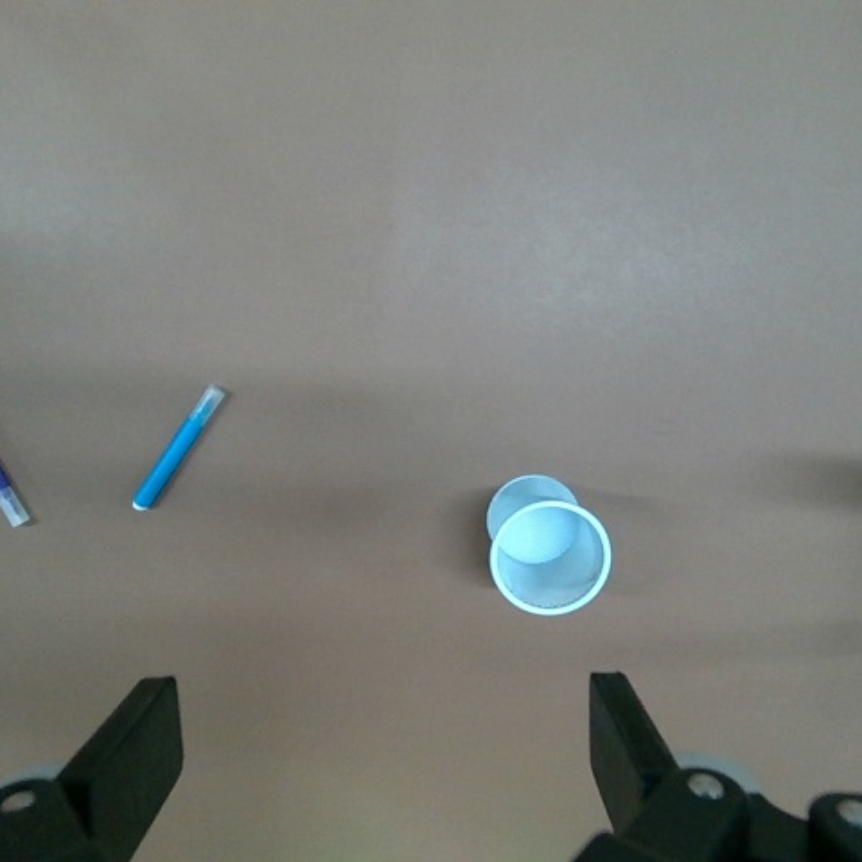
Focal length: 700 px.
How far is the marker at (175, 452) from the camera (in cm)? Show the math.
Real size ≈ 12.9 cm
Edges: (138, 508), (218, 389)
Apparent size = √((218 - 138)² + (508 - 389)²) = 143 px
Distance = focal length × real size / apparent size = 700 × 12.9 / 143 = 63.1 cm
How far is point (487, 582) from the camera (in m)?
0.625
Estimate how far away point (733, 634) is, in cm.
62.1
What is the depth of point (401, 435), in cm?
60.5
